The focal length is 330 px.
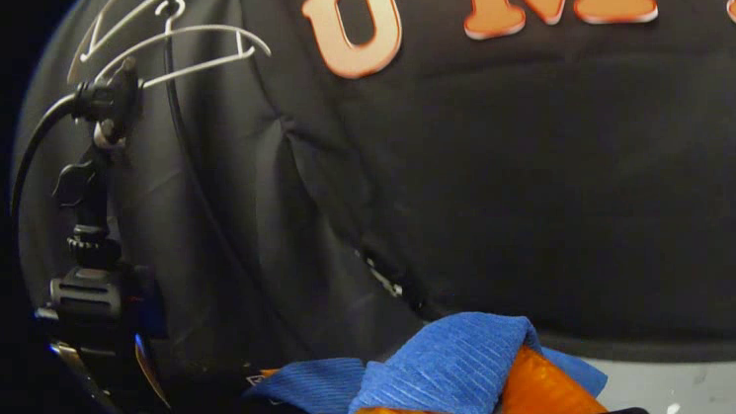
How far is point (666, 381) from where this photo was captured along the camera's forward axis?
472 millimetres

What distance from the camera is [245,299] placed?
2.989 feet

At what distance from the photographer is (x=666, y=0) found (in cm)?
22.8

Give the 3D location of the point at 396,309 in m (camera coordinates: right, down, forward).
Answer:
(0.081, 0.399, 1.036)

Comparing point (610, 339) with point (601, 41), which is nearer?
point (601, 41)

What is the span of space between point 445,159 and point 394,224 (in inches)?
12.64

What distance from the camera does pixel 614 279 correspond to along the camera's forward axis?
55.3 centimetres

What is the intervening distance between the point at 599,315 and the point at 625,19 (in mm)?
816

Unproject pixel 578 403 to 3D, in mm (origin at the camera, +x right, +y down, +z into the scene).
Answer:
(59, 74, 66)

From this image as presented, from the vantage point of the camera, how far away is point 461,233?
78.6cm

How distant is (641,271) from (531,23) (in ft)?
2.14

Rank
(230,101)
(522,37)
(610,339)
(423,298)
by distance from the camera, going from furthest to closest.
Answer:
(423,298)
(230,101)
(610,339)
(522,37)

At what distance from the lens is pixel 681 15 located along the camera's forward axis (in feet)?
0.74

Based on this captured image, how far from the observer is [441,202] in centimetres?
77.2

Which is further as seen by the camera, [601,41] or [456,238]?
[456,238]

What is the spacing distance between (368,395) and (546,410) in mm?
59

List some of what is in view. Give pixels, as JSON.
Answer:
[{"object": "white hangers", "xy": [174, 35]}]

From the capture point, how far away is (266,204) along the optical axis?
96.1 cm
